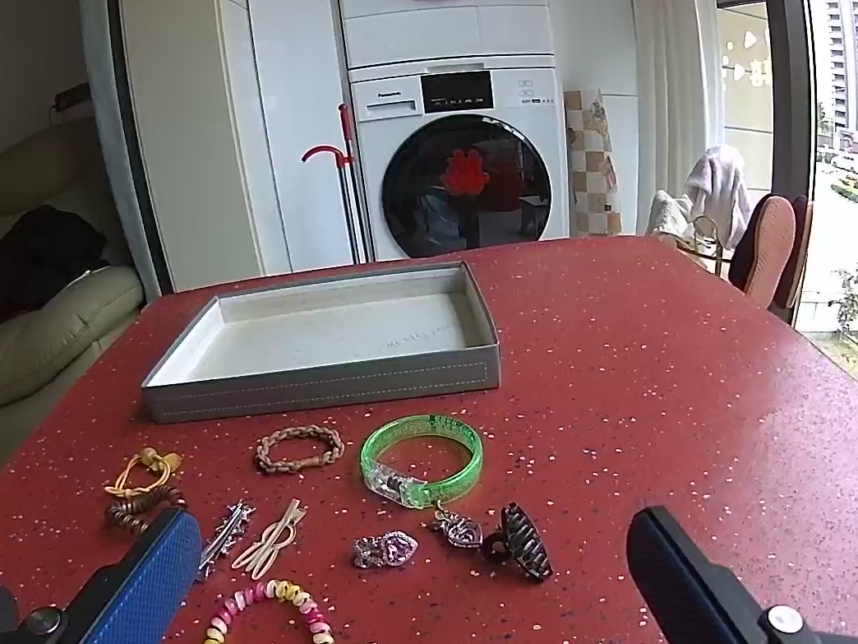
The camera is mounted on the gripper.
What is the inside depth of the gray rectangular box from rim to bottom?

3.0 cm.

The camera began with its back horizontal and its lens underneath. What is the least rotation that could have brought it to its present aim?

66 deg.

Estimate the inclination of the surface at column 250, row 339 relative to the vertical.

89 deg.

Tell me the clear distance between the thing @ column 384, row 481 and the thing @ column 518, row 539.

4.4 cm.

